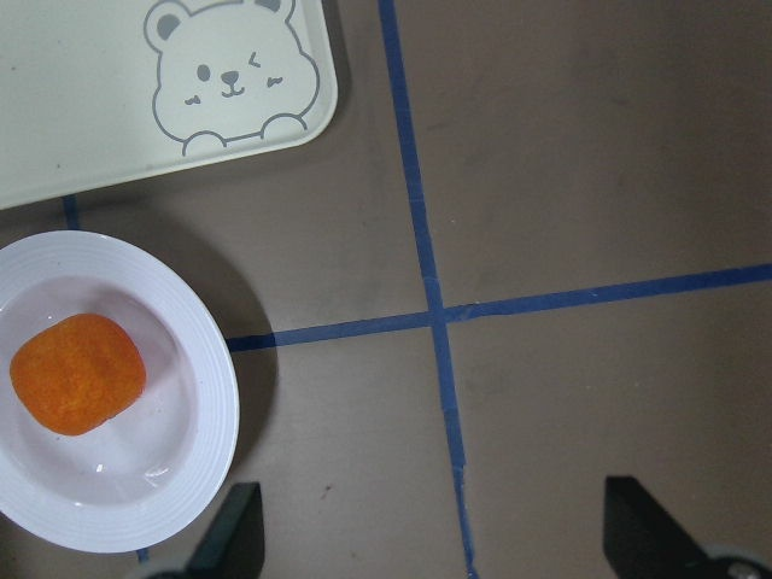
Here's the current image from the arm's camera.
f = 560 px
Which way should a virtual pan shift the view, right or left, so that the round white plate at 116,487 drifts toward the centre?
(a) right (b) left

(b)

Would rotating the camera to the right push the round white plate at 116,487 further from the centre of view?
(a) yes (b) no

(a)

